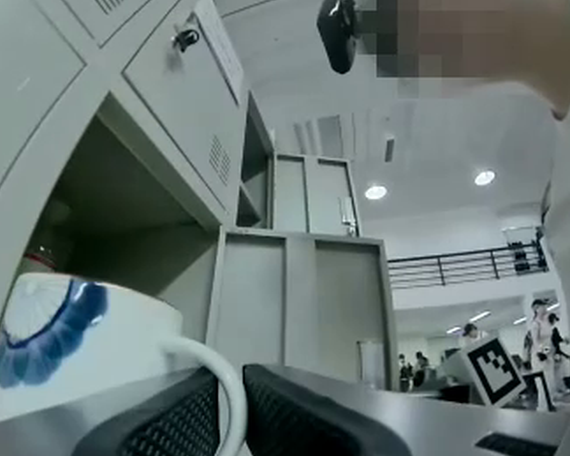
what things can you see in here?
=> there's a white and blue mug, black gripper fingers, grey metal lockers, a black and white square marker, a railing and some people in the background.
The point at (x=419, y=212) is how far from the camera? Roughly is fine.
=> about 258 inches
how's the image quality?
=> it's a bit soft and washed out with a cool tint, and a patch near the top is pixelated.
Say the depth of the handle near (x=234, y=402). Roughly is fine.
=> about 4 inches
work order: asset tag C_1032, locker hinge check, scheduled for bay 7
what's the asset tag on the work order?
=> the asset tag is C_1032.
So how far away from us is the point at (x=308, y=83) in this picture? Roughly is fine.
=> about 65 inches
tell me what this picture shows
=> a gripper is at the handle of a white mug with a blue design, next to an open grey locker in a large indoor space with people in the background.
